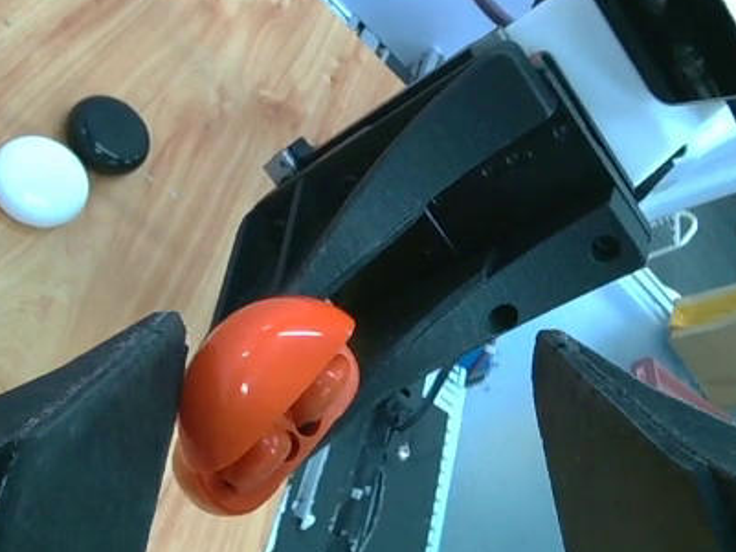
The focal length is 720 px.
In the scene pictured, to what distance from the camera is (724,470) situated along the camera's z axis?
0.244 feet

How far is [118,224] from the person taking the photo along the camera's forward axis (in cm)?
40.5

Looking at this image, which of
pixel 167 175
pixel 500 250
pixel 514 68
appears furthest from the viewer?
pixel 167 175

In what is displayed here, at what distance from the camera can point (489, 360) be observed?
0.613 m

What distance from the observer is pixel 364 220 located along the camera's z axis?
0.181 metres

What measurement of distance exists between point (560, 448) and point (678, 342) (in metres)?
0.831

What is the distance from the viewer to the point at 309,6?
24.56 inches

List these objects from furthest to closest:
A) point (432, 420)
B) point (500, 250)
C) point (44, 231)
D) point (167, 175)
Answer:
point (432, 420), point (167, 175), point (44, 231), point (500, 250)

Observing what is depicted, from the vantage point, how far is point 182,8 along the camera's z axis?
507mm

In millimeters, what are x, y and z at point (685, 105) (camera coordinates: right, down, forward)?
(82, -44, 185)

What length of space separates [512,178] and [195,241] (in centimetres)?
28.2

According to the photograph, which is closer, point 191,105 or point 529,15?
point 529,15

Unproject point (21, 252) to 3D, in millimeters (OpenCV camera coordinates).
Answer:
(-176, -12, 359)

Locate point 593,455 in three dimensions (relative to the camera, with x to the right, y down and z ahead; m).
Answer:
(0.034, 0.027, 0.109)

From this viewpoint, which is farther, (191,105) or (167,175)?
(191,105)

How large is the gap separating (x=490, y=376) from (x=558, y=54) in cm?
44.6

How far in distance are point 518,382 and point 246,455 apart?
51.3cm

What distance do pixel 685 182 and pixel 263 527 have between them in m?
0.313

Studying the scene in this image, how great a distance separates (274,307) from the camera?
14.8 cm

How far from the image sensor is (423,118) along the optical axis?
0.179m

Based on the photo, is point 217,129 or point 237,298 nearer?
point 237,298

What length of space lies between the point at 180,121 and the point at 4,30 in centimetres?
11.6

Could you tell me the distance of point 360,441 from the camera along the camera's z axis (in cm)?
47.7
